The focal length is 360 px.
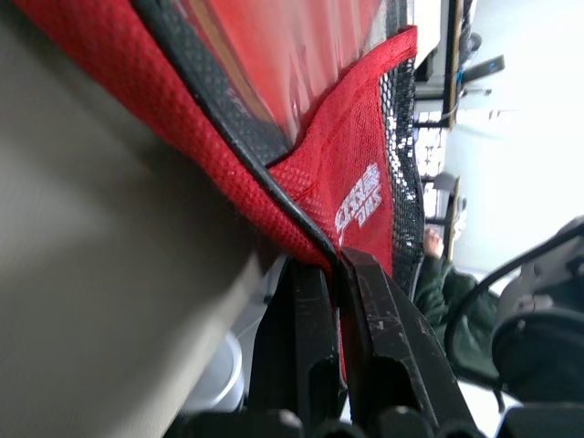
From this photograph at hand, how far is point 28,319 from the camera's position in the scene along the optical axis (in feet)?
0.22

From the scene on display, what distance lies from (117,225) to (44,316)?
2.2cm

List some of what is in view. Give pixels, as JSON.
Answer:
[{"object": "table tennis paddle", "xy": [274, 55]}]

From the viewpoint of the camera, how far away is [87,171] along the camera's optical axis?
71 millimetres

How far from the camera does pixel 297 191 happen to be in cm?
8.1

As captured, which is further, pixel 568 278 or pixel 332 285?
pixel 568 278

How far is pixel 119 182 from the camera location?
0.245 ft

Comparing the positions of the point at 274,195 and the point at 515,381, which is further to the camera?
the point at 515,381

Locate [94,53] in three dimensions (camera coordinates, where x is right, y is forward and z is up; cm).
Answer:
(-3.5, 6.3, 3.0)

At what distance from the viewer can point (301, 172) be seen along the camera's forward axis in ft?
0.28

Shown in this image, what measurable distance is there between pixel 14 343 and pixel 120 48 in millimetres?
58

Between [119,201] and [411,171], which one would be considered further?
[411,171]

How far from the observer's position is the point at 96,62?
6.5 cm

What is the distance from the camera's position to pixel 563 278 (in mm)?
175

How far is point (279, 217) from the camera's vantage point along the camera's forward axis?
69 millimetres

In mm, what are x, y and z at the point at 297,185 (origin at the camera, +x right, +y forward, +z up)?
(1, 82, 8)

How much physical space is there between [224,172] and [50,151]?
3.3 cm

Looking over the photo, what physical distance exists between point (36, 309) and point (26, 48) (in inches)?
1.88
